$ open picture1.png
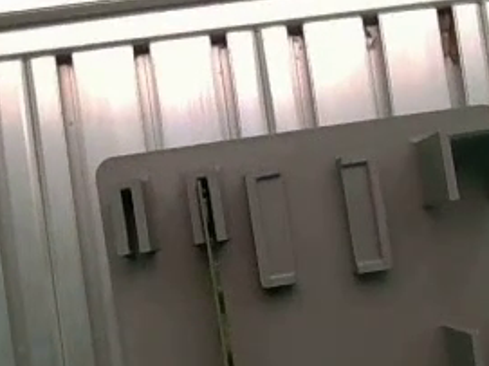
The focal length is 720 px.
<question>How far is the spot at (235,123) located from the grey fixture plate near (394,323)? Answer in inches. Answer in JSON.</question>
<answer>{"answer_in": 5.1}</answer>
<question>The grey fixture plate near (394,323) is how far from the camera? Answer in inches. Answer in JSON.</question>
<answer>{"answer_in": 13.9}</answer>
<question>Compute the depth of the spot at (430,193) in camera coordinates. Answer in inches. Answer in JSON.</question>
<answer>{"answer_in": 13.8}</answer>
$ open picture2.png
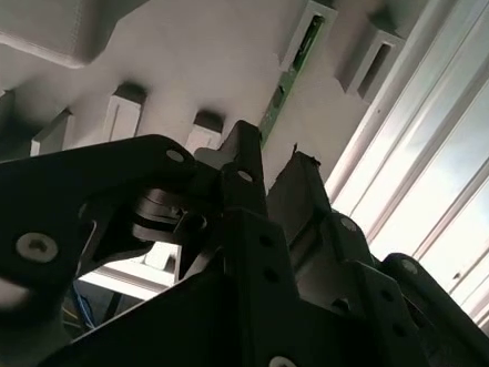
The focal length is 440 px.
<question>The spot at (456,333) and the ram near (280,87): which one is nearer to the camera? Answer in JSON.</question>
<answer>{"answer": "spot at (456,333)"}</answer>
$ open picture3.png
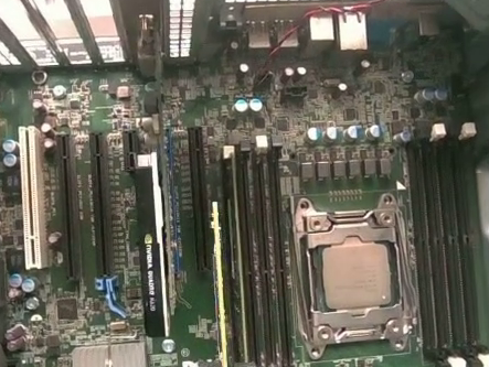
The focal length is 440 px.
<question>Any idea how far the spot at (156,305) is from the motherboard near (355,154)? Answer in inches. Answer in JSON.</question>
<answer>{"answer_in": 6.6}</answer>
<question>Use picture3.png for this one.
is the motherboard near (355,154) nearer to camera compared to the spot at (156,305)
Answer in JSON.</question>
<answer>{"answer": false}</answer>
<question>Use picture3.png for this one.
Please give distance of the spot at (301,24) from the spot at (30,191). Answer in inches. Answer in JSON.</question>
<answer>{"answer_in": 7.6}</answer>
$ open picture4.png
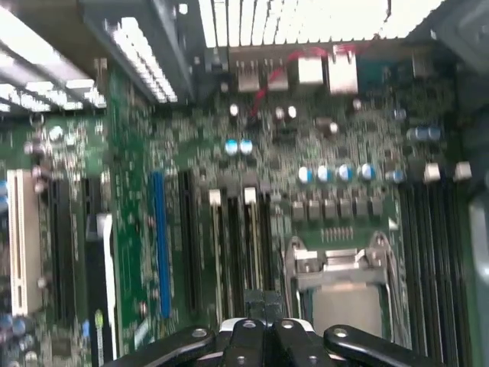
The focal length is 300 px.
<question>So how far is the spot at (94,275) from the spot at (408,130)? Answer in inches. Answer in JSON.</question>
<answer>{"answer_in": 8.1}</answer>
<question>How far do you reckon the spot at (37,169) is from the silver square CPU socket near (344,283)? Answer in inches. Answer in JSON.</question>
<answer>{"answer_in": 8.1}</answer>
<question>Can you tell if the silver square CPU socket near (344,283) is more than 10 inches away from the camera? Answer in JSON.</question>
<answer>{"answer": false}</answer>
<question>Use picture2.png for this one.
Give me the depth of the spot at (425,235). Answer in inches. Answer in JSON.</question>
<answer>{"answer_in": 12.0}</answer>
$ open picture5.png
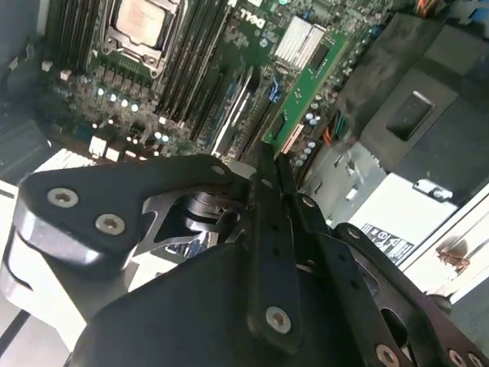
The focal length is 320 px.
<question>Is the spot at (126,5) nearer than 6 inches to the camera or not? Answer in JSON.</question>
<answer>{"answer": false}</answer>
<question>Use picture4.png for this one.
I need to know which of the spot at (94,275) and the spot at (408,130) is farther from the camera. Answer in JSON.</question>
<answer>{"answer": "spot at (408,130)"}</answer>
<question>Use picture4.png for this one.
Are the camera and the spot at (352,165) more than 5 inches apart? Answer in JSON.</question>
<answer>{"answer": true}</answer>
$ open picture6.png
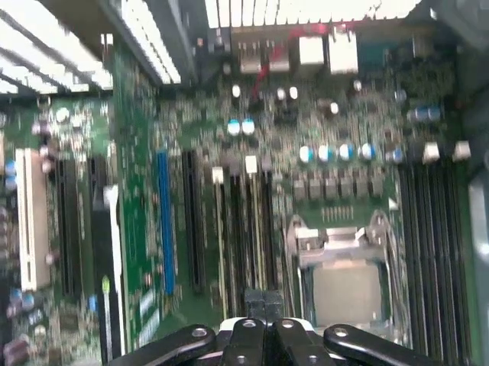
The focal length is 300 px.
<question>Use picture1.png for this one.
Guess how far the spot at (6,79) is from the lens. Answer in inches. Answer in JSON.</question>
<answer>{"answer_in": 14.4}</answer>
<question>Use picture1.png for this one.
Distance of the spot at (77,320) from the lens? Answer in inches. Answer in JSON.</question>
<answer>{"answer_in": 14.0}</answer>
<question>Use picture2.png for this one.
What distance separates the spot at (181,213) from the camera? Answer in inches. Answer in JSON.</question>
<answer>{"answer_in": 4.5}</answer>
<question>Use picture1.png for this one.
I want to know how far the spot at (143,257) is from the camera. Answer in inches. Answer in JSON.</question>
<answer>{"answer_in": 13.9}</answer>
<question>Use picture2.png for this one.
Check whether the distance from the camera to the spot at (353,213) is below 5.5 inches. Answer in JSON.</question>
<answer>{"answer": false}</answer>
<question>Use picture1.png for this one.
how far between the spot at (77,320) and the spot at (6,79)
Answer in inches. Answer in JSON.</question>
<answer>{"answer_in": 5.0}</answer>
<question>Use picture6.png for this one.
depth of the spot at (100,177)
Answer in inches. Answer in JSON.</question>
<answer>{"answer_in": 7.7}</answer>
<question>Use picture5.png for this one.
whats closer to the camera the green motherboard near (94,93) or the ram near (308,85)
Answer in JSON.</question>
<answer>{"answer": "ram"}</answer>
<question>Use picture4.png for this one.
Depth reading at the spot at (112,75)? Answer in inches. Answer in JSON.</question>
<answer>{"answer_in": 5.2}</answer>
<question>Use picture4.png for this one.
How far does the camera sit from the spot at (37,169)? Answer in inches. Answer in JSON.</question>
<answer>{"answer_in": 7.3}</answer>
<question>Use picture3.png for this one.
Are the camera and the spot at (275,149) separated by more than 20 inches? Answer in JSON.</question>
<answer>{"answer": false}</answer>
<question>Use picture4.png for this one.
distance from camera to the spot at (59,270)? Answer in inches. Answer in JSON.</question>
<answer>{"answer_in": 7.3}</answer>
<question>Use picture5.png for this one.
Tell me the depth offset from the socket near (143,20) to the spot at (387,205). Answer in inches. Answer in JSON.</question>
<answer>{"answer_in": -2.7}</answer>
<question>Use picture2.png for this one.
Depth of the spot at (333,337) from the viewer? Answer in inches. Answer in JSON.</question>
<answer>{"answer_in": 3.4}</answer>
